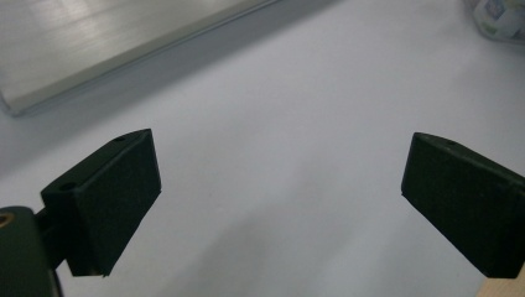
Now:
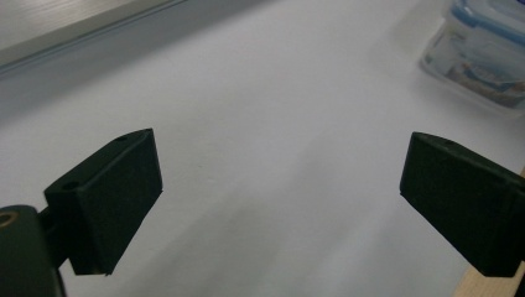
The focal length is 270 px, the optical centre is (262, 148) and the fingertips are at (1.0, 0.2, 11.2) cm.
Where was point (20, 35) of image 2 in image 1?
[51, 76]
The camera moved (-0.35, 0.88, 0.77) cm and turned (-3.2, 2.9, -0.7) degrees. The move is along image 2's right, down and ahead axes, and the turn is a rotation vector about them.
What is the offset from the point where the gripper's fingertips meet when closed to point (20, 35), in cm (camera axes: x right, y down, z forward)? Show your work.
Same point in image 1: (51, 76)
Lens distortion: small
Corrected for the turn = (51, 76) rotated by (3.2, -2.9, 0.7) degrees = (25, 53)
Parallax in y = 53 - 35 = 18 px
Pixels from centre = 53 - 148 = -95 px
Depth = (focal length * move down - pixels from centre * move ahead) / parallax = (270 * 0.88 - (-95) * 0.77) / 18 = (237.6 - (-73.15)) / 18 = 310.75 / 18 = 17.3 cm
Right of the camera ~ -15.7 cm
Down from the camera ~ -7.3 cm
From the fingertips = (right, down, depth) - fingertips = (-15.7, -7.3, 17.3) - (1.0, 0.2, 11.2) = (-16.7, -7.5, 6.1) cm
Between the fingers? no
